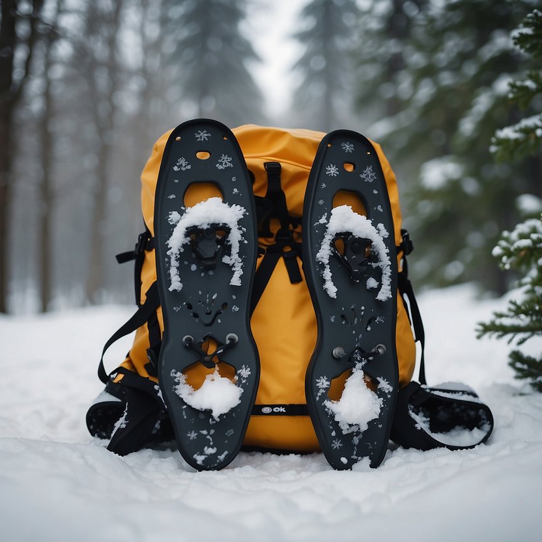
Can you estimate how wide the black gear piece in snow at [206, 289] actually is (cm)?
I'd estimate 14.4 centimeters.
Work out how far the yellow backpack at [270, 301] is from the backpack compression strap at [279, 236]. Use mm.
Roughly 119 millimeters.
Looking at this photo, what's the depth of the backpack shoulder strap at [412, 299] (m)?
The backpack shoulder strap at [412, 299] sits about 0.841 meters away.
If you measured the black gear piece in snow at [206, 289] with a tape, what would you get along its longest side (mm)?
around 548 millimeters
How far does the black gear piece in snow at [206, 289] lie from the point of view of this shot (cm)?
The depth is 75.1 centimeters.
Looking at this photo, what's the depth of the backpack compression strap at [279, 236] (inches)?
Around 32.1 inches.
